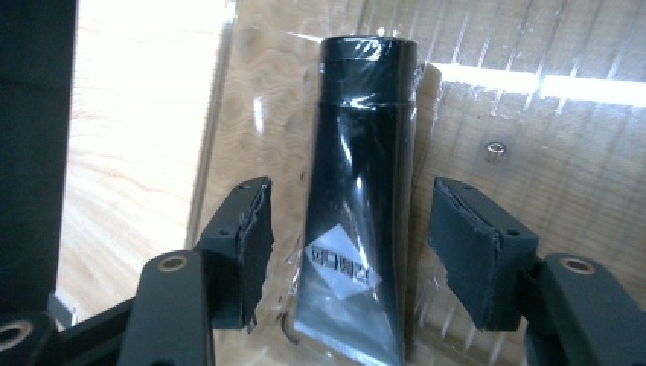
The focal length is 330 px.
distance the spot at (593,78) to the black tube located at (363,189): 3.5 inches
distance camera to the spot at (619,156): 4.4 inches
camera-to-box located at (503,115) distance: 5.1 inches
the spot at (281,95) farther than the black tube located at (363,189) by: 2.1 inches
